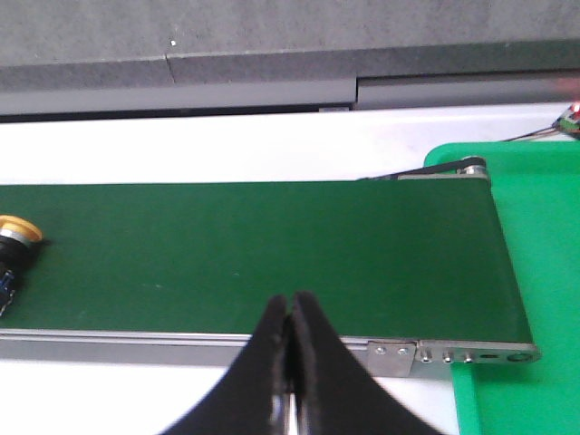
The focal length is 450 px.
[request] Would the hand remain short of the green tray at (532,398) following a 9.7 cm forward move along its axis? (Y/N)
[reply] Y
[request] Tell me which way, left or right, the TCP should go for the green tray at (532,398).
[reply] Right, judging by the image.
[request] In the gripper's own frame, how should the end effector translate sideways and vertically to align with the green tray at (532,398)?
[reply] Go 18.1 cm to the right and 18.4 cm down.
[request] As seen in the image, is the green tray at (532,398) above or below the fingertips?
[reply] The green tray at (532,398) appears below the fingertips in the image.
